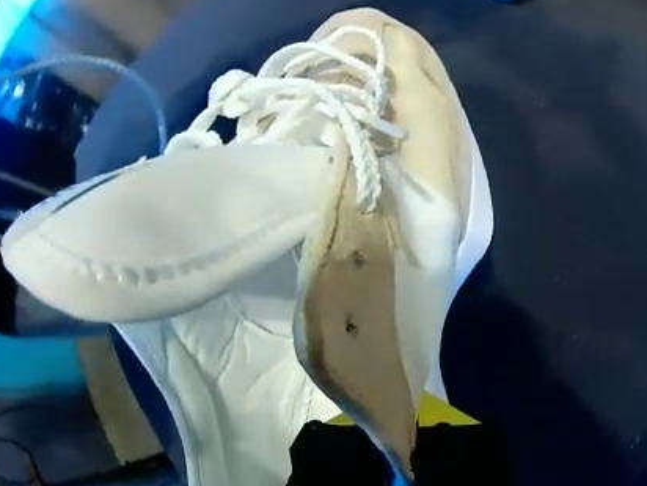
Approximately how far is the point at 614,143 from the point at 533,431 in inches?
9.68

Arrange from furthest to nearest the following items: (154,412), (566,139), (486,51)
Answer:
1. (154,412)
2. (486,51)
3. (566,139)

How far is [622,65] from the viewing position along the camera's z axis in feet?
0.62

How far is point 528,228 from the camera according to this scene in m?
0.21

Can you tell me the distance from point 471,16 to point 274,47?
23.6cm

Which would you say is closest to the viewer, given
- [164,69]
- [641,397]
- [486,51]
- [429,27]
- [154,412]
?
[641,397]

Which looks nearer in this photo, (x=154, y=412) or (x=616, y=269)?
(x=616, y=269)

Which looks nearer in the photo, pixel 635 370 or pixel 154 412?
pixel 635 370

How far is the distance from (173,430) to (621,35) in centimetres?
67.0

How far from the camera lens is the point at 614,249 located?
0.572 ft

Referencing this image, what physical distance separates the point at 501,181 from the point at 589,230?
7.9cm

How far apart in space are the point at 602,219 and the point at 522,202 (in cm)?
6.8

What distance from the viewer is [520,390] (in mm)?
186

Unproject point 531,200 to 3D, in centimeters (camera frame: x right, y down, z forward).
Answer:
(15.3, -3.5, 21.1)

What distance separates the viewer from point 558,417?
168 millimetres

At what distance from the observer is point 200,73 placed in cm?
42.5

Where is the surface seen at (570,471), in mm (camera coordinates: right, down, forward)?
(175, 174, 151)

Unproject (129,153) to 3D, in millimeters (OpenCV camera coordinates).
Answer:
(-325, -147, 461)

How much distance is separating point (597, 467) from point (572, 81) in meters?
0.34

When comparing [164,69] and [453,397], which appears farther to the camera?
[164,69]

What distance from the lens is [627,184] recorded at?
17.7cm

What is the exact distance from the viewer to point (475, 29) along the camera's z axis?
26.2 cm

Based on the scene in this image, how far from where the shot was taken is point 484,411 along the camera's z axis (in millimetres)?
194
